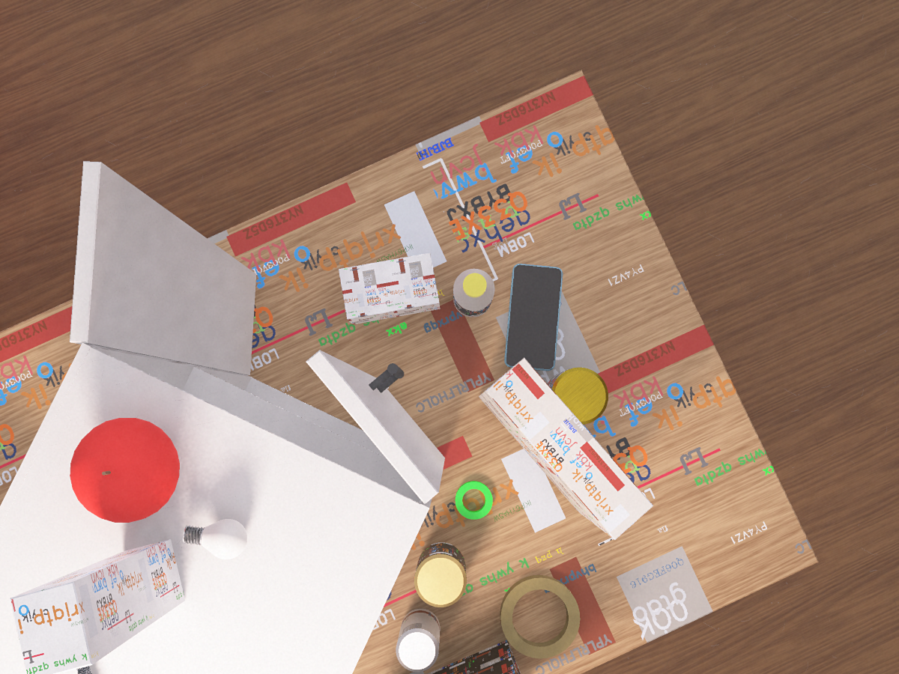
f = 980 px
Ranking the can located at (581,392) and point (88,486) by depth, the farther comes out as the can located at (581,392).
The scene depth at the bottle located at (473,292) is 4.1 ft.
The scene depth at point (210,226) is 7.1 ft.
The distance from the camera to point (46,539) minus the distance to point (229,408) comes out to -1.0 ft.
